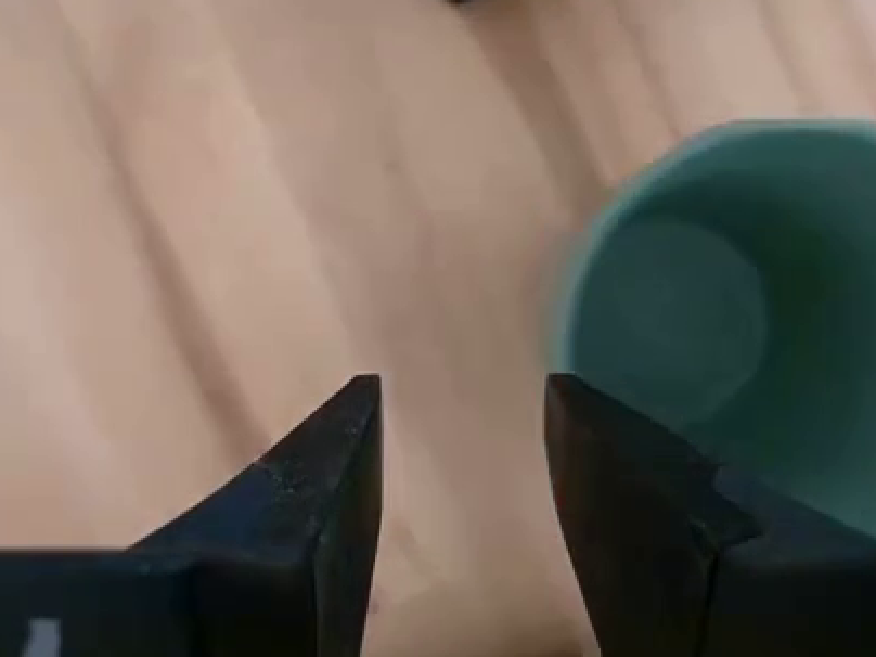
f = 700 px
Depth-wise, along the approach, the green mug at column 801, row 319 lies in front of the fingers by 80 mm.
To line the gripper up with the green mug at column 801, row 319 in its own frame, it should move 98 mm to the right and 23 mm down.
